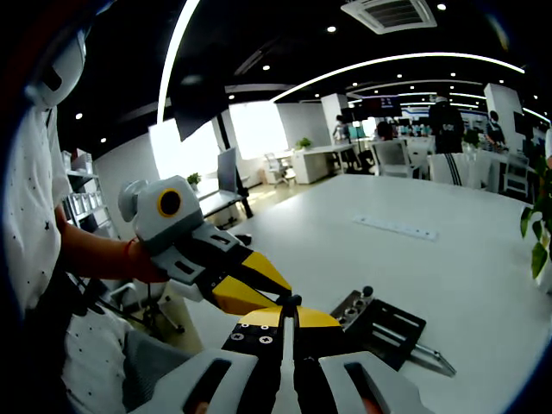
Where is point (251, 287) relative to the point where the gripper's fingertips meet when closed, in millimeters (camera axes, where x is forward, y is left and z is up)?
(7, 30, 10)

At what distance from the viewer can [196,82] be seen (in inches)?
27.66

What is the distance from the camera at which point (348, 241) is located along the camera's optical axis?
509 millimetres

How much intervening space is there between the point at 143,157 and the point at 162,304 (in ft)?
11.005

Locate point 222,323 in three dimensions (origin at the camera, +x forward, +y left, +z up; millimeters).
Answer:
(336, 134, -224)

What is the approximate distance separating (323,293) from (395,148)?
1.912 meters

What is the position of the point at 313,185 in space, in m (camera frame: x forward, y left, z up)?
(3.928, -0.631, 0.766)

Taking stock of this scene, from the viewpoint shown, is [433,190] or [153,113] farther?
[153,113]

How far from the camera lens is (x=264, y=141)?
4.824 m

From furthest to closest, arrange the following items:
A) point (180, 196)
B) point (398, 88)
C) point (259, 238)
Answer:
point (398, 88) → point (259, 238) → point (180, 196)

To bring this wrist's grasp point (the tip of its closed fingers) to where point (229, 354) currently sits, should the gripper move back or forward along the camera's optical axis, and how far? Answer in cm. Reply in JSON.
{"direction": "back", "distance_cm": 7.1}

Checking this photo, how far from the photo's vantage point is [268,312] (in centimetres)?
9.5

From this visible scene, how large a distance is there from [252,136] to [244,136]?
0.231 m

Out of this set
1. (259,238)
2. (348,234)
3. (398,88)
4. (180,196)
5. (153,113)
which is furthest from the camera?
(398,88)

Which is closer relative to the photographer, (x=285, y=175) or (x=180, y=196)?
(x=180, y=196)

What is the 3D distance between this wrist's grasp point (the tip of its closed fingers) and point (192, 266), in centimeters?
8.9

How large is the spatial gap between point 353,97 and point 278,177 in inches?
167.06

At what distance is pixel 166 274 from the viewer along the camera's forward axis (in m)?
0.137

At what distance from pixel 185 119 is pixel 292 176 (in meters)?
3.793

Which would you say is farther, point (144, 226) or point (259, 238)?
point (259, 238)

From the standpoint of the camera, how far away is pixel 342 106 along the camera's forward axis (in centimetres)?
488.5

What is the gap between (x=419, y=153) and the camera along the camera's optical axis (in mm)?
1926

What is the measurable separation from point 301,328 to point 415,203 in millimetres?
749

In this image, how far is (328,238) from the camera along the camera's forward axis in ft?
1.814

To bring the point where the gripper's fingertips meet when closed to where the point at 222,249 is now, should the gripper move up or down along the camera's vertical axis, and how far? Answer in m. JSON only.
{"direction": "up", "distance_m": 0.035}

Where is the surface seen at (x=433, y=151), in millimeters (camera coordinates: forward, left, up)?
(1881, -2177, 1006)

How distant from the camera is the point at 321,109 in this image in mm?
5714
